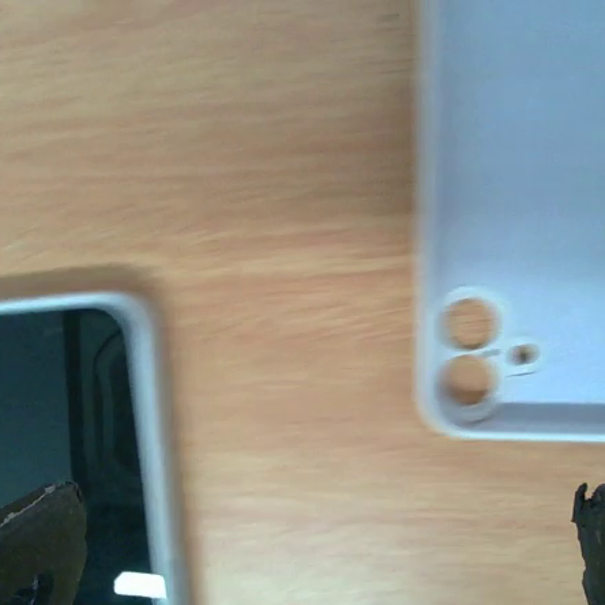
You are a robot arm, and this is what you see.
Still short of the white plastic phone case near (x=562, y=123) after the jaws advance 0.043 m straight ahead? Yes.
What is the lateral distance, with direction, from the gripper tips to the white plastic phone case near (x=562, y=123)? Right 6.9 cm.
